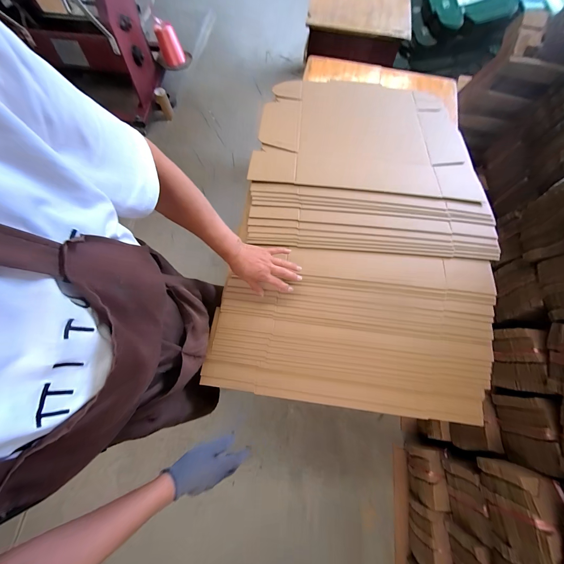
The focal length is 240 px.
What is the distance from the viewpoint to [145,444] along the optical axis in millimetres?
1210

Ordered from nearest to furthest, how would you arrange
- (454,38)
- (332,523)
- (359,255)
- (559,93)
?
(359,255), (559,93), (332,523), (454,38)

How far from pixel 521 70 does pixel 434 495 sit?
171.7 centimetres

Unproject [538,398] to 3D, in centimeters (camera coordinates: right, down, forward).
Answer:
(80.4, 36.7, 76.1)

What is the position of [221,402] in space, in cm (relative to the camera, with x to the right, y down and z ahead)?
(-33.0, 66.3, 133.2)

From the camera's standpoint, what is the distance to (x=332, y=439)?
1147mm

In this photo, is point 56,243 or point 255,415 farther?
point 255,415

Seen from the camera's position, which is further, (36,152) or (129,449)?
(129,449)

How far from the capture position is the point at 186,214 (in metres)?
0.437

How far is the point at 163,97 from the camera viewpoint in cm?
173.9

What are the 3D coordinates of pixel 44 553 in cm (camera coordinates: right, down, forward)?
(-29.3, 33.4, 29.9)

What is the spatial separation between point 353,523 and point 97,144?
1.722 meters

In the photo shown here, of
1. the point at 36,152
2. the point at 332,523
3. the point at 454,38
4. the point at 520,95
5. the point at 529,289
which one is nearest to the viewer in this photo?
the point at 36,152

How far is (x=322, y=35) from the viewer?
110.0 centimetres

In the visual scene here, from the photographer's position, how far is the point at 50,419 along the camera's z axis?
176 mm

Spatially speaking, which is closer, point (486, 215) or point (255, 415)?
point (486, 215)

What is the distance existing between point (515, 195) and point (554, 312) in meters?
0.540

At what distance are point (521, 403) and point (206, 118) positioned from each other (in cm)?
244.1

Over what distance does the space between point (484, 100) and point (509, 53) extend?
21.8 cm

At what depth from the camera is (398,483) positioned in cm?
117.4

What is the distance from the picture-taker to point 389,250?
2.130 feet

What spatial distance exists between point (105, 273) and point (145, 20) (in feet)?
8.760

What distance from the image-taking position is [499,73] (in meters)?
0.988
